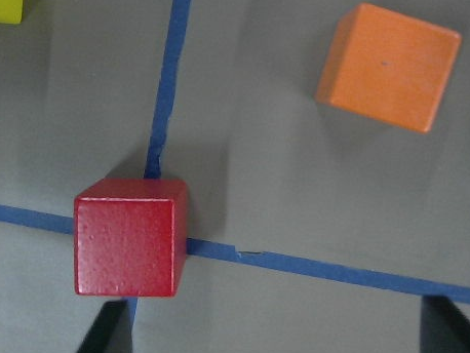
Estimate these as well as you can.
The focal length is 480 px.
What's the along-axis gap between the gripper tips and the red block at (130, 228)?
6.8 cm
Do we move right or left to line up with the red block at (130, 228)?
left
